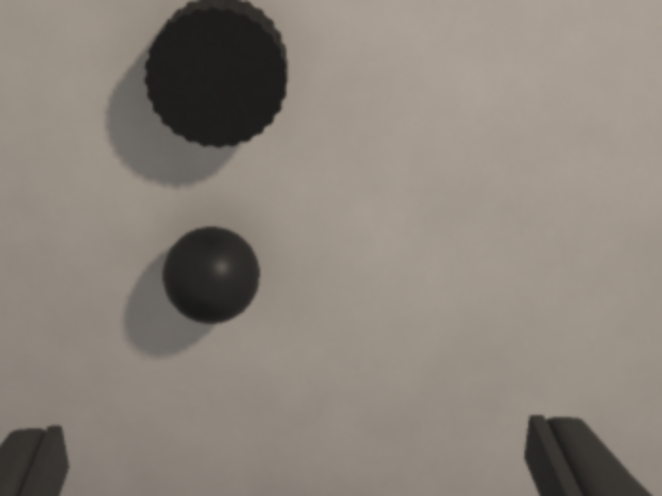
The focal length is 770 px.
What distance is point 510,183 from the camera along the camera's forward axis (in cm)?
34.9

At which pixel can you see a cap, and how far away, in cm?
(217,72), 29.0 cm

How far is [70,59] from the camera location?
311mm

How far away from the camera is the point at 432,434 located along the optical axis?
0.41 m

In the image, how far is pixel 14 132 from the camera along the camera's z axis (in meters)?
0.32

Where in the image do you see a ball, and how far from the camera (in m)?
(212, 274), 0.317 m

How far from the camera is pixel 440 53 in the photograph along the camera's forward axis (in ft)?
1.05

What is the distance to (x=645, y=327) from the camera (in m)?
0.39
